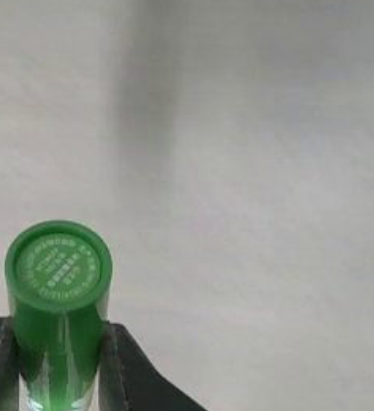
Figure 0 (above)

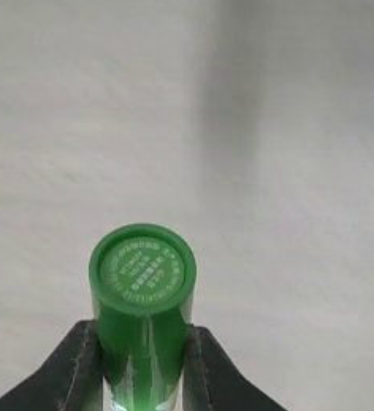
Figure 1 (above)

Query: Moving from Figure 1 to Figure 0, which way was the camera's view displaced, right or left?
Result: right
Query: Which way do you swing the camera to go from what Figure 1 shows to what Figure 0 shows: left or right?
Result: right
